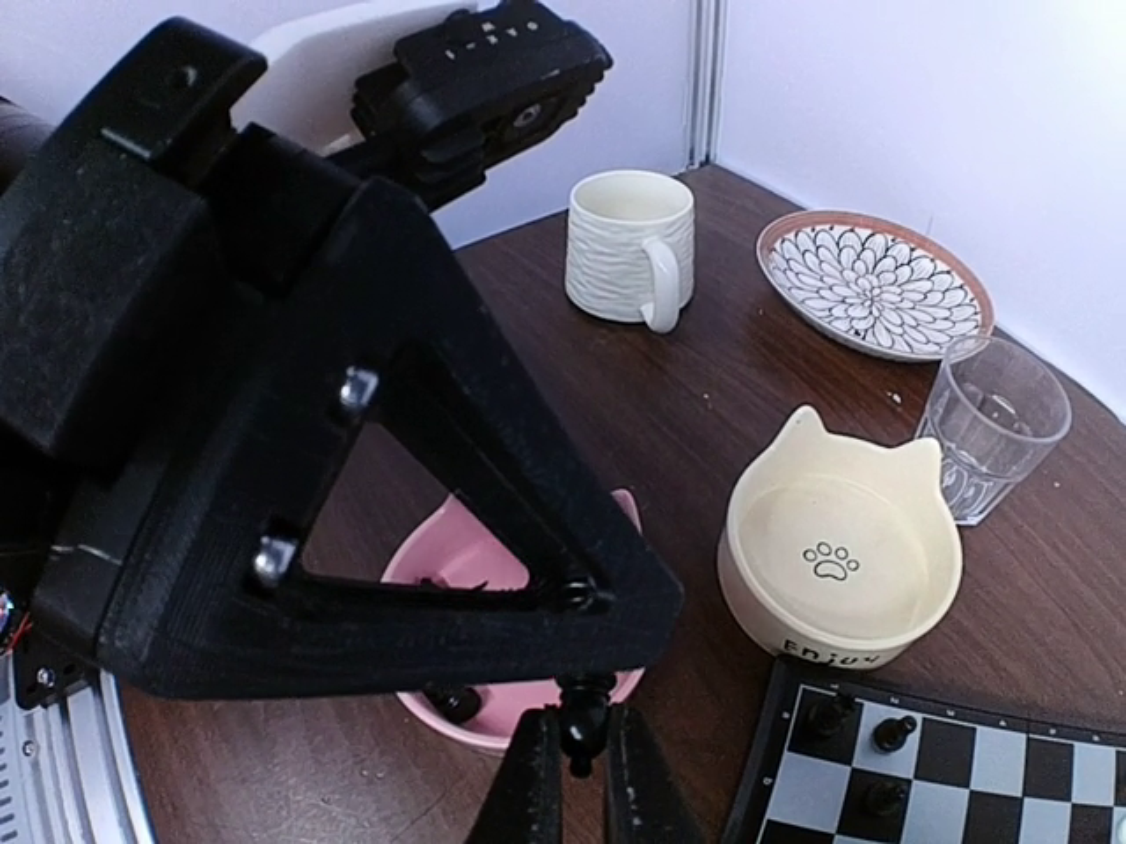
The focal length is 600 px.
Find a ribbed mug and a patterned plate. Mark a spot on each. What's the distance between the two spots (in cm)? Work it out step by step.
Ribbed mug: pixel (628, 247), depth ~ 39.7 cm
Patterned plate: pixel (875, 282), depth ~ 46.8 cm
Difference in the image plane ~ 22.6 cm
Depth difference = 46.8 - 39.7 = 7.1 cm
Straight-line distance = sqrt(difference in the image plane**2 + depth difference**2) = sqrt(22.6**2 + 7.1**2) = 23.7 cm
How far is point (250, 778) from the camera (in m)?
0.224
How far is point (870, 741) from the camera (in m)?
0.217
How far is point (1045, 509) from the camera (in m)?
0.310
